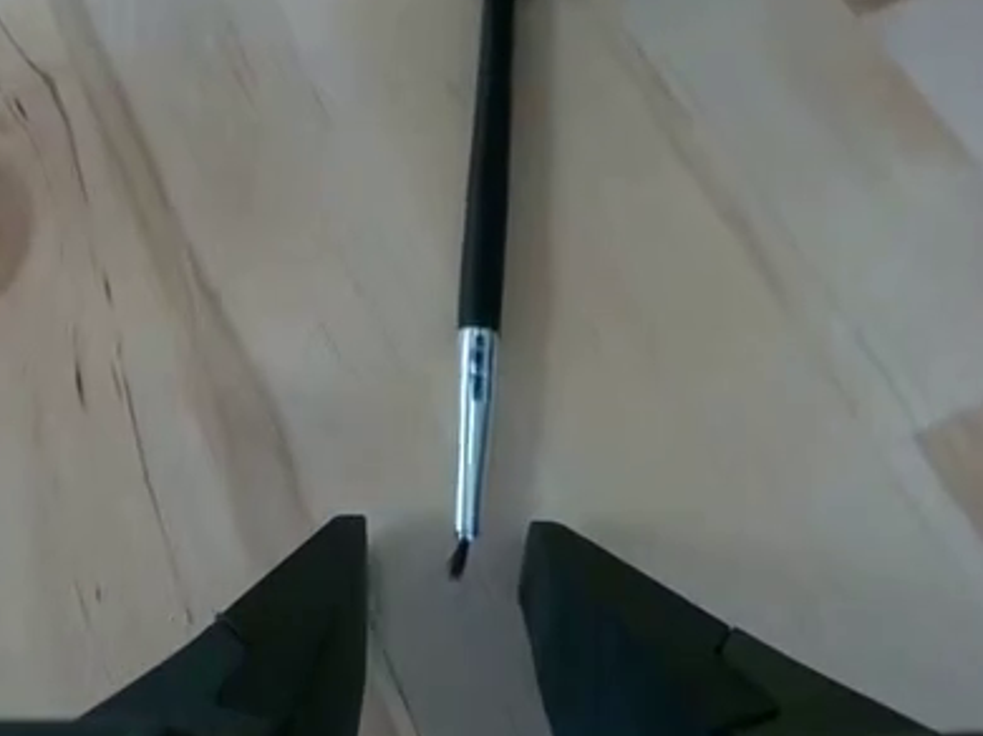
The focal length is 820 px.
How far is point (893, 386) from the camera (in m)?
0.117
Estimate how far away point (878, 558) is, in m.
0.108
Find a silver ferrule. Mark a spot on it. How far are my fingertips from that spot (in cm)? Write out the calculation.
Where the fingertips would meet: at (464, 563), depth ≈ 11.0 cm
Silver ferrule: at (480, 341), depth ≈ 11.8 cm
Forward = object depth - fingertip depth = 11.8 - 11.0 = 0.8 cm
Right of the fingertips ≈ 0.3 cm
Down from the fingertips ≈ -3.1 cm
Distance = √(forward² + right² + down²) = √(0.8² + 0.3² + (-3.1)²) = 3.2 cm
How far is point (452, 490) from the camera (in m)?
0.113
